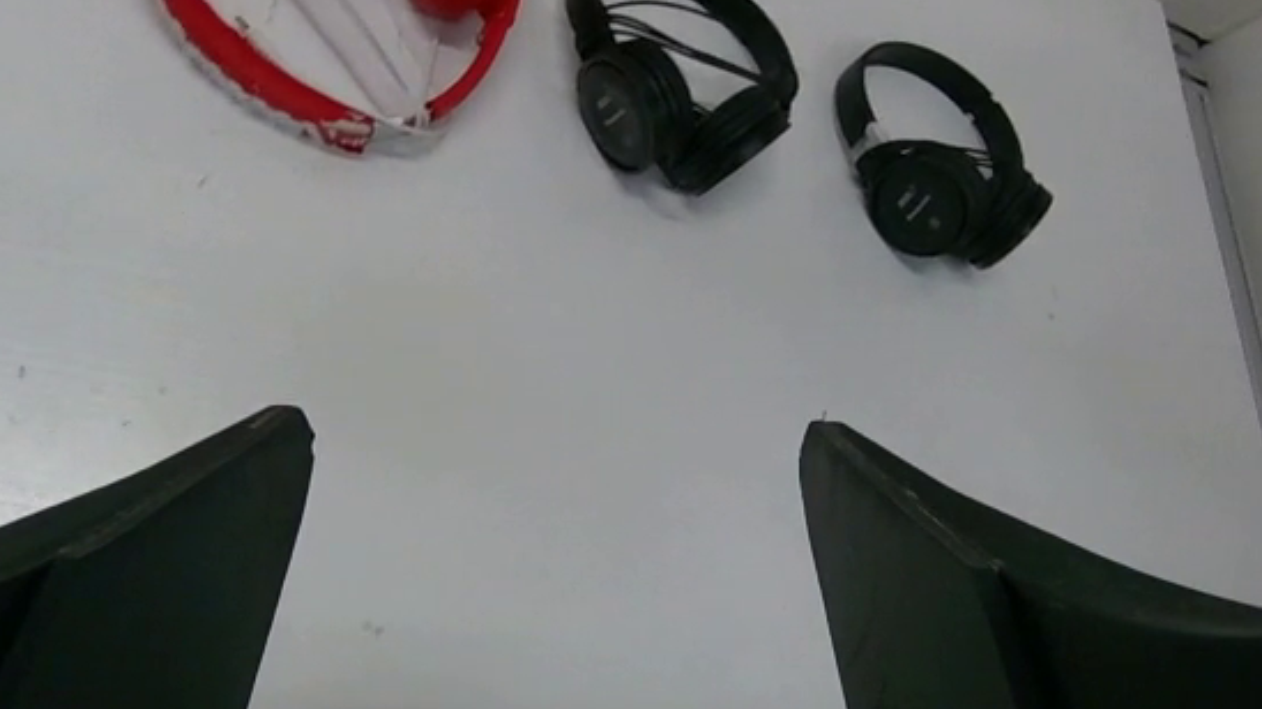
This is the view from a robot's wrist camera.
1. How far is the earcup at pixel column 749, row 120 to the black plastic headphones at pixel column 943, row 201? Reply in plain English.
0.152 m or so.
2. For a 0.06 m opening, is the earcup at pixel column 749, row 120 narrow enough?
yes
3. What size is the earcup at pixel column 749, row 120 along its longest edge? Reply in plain English.
0.072 m end to end.
4. Say the depth of the black headset at pixel column 645, row 120. Reply in plain English.
0.454 m from the camera.
